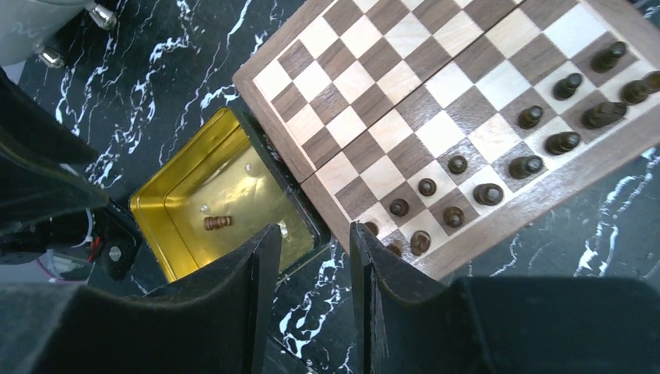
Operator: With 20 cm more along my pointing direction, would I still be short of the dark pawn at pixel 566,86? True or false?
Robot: False
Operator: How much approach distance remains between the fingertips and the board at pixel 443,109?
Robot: 15.2 cm
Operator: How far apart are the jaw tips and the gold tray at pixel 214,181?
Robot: 27.6 cm
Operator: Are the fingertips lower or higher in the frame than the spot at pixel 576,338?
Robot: Higher
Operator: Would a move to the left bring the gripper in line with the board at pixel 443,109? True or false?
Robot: False
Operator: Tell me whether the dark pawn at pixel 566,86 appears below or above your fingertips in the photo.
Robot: Above
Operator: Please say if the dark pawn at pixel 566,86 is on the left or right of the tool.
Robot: Right
